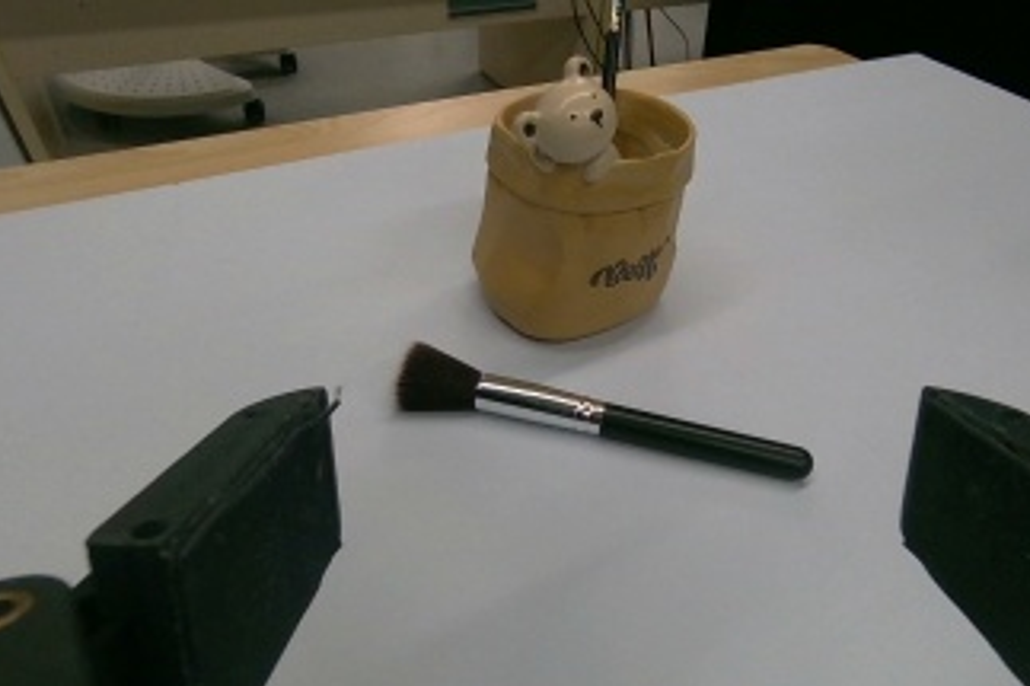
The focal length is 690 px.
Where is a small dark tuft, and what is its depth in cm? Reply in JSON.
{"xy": [438, 381], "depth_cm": 24.6}
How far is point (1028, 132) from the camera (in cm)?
49.1
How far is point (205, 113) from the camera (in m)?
1.750
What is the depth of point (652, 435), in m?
0.242
